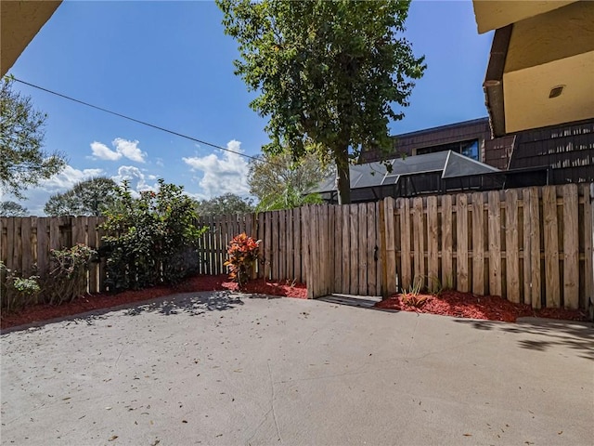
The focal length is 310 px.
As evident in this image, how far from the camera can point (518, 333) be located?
352cm

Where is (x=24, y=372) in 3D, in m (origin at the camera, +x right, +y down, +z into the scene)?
(-2.55, 1.40, 2.88)

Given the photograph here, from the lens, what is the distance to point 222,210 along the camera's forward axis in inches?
874

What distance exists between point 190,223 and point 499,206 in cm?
624

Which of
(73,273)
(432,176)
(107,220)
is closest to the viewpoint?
(73,273)

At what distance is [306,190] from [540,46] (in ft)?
31.3

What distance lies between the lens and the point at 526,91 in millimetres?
3504

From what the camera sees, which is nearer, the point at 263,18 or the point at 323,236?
the point at 323,236

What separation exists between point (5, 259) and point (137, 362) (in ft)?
14.4

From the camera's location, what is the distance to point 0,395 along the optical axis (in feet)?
7.96

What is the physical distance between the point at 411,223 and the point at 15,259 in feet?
23.1

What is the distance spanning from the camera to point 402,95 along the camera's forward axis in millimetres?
7367

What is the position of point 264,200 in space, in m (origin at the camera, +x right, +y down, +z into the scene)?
(-0.96, -0.66, 8.95)

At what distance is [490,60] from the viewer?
9.05 ft

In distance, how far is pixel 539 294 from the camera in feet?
13.8

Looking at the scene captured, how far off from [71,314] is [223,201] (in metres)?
18.4

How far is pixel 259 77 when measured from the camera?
7531 millimetres

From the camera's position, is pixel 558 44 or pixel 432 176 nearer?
pixel 558 44

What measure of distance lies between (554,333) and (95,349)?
516cm

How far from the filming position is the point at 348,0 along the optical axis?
21.0ft

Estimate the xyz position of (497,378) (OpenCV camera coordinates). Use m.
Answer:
(1.59, 1.23, 2.43)

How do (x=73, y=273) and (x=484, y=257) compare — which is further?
(x=73, y=273)

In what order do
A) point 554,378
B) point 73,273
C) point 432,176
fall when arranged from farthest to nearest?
point 432,176 > point 73,273 > point 554,378
